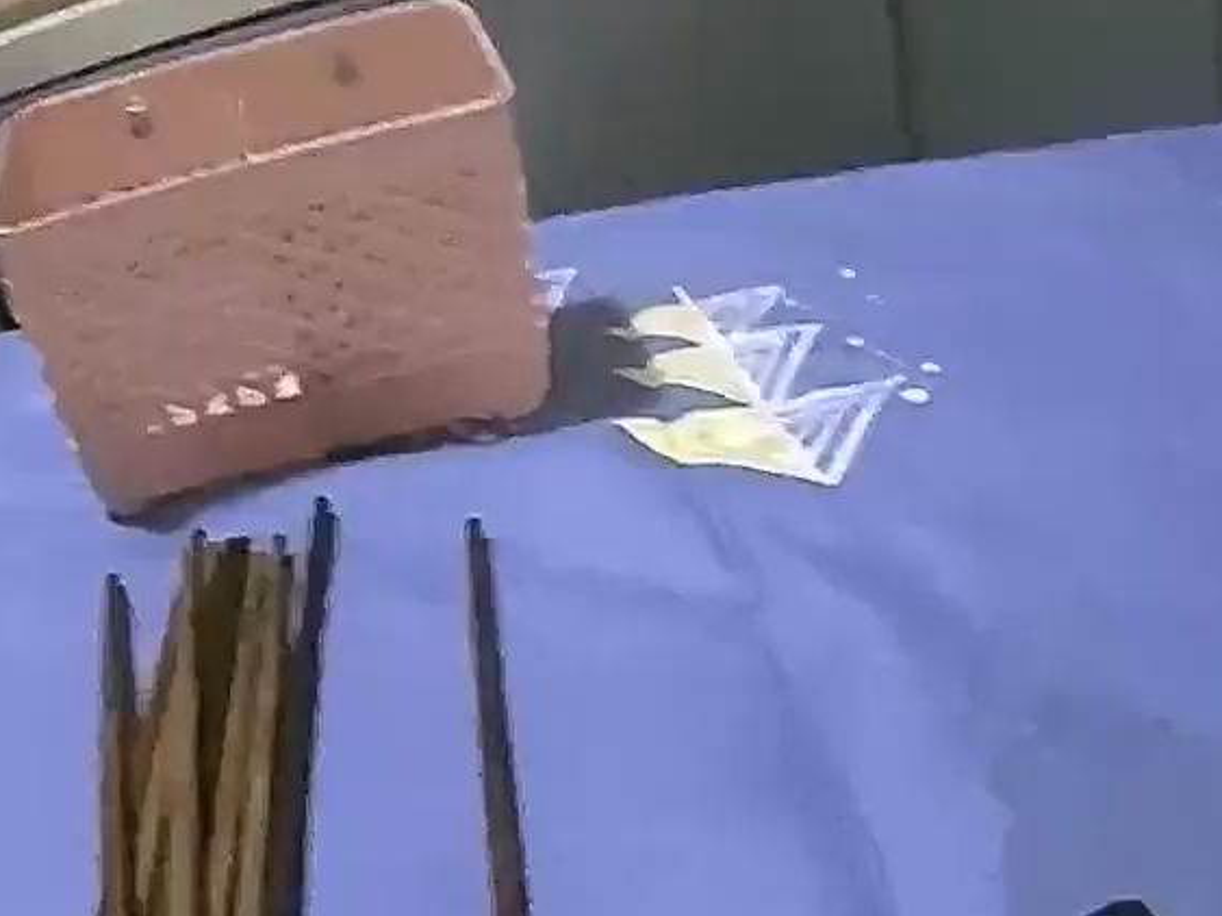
**To protect a centred gripper from the pink perforated plastic utensil basket at column 270, row 250, on which side should a bumper pad go, right or left?**
left

**Which half of the photo should I crop off to remove the pink perforated plastic utensil basket at column 270, row 250, left or right?**
left

